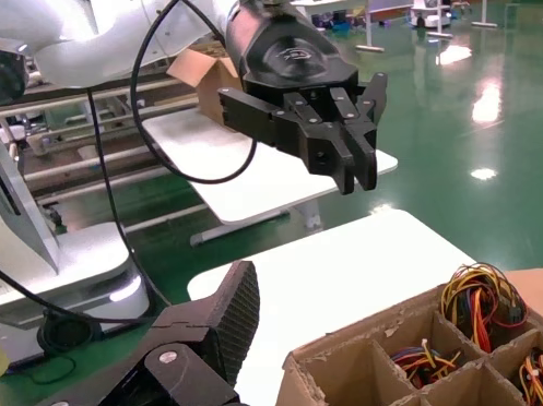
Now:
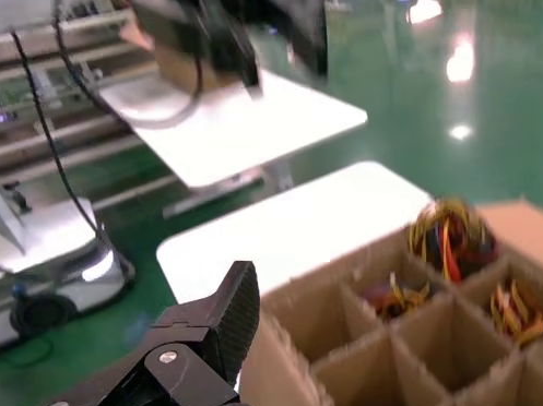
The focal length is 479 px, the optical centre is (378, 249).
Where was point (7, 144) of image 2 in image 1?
[52, 167]
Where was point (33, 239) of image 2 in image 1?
[67, 259]
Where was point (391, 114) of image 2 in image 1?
[417, 155]
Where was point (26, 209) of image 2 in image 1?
[61, 228]
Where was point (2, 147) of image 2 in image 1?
[47, 170]
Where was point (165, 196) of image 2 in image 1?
[194, 225]
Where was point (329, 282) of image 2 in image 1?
[361, 339]
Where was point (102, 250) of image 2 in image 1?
[130, 274]
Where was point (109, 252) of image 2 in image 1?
[138, 276]
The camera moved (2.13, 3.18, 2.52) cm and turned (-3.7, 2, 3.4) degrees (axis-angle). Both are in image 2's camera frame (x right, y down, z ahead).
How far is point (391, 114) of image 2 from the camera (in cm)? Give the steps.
Match in image 1: (417, 155)
Lens distortion: small
Corrected for the turn = (417, 155) rotated by (3.7, -2, -3.4) degrees = (394, 121)
Parallax in y = 121 − 114 = 7 px, too small to triangulate
Depth ≈ 310.7 cm
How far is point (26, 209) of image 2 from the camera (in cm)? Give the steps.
Match in image 1: (61, 228)
Lens distortion: small
Corrected for the turn = (61, 228) rotated by (3.7, -2, -3.4) degrees = (33, 216)
Parallax in x = 33 − 26 = 7 px, too small to triangulate
Depth ≈ 256.1 cm
